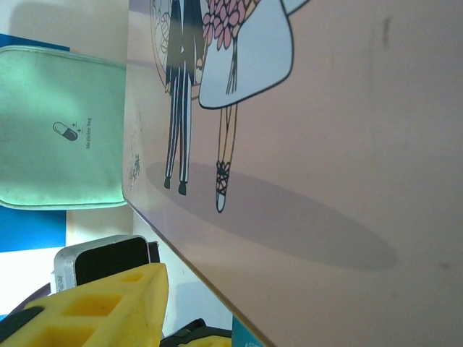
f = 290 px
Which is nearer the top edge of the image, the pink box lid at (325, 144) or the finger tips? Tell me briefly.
The pink box lid at (325, 144) is closer to the top edge than the finger tips.
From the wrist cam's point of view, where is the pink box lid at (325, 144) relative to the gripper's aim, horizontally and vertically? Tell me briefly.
Jog 13 mm right and 58 mm up.
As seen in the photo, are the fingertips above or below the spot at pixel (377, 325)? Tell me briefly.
The fingertips appear above the spot at pixel (377, 325) in the photo.
